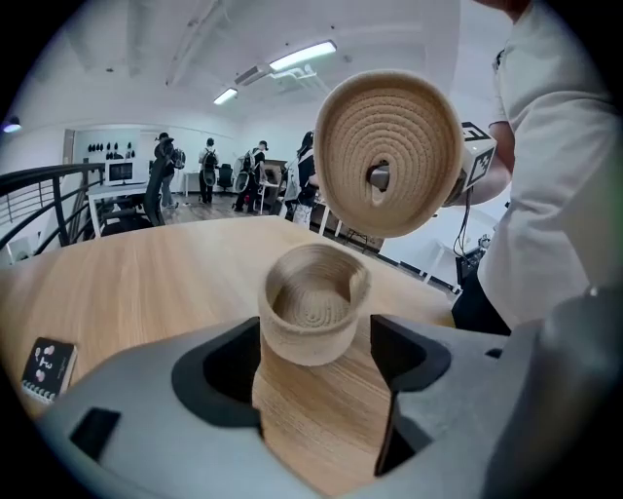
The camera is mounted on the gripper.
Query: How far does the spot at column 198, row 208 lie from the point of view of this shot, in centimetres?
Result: Approx. 286.2 cm.
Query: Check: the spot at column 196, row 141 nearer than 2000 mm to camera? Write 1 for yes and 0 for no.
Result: 0
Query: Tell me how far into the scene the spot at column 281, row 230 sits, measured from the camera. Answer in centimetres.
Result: Approx. 57.1 cm.
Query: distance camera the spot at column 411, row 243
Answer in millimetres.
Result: Approx. 2417 mm.
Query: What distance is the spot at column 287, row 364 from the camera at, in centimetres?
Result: Approx. 14.6 cm.
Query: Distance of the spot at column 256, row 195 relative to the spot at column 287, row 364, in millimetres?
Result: Approx. 3809 mm.
